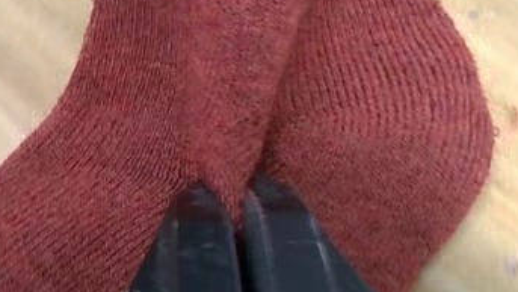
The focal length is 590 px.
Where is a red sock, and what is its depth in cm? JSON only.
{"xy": [379, 135], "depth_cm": 10.5}
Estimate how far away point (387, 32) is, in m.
0.116
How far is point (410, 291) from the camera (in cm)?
10.4
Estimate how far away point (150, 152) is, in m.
0.106
